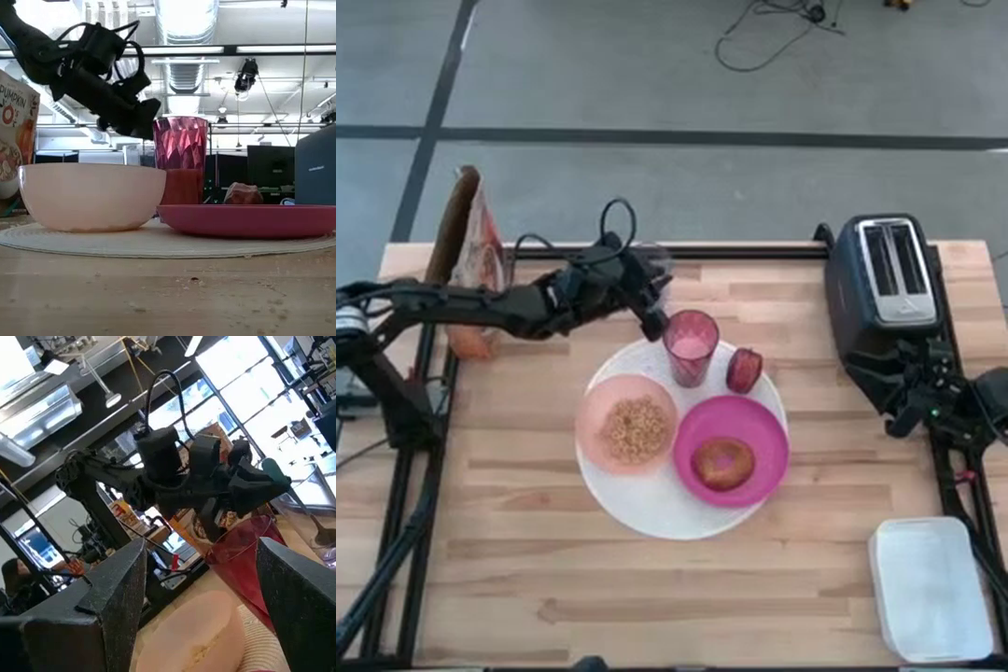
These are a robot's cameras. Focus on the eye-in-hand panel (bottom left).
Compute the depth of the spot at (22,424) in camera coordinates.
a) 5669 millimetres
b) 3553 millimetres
b
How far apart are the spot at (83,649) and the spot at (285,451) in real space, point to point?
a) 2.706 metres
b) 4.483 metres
b
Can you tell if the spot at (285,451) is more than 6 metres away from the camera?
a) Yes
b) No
b
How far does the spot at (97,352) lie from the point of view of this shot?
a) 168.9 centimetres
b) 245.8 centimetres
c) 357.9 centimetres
c
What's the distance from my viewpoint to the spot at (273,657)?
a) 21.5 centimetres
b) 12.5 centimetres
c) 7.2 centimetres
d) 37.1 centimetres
d
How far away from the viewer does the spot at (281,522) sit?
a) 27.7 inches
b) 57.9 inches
a
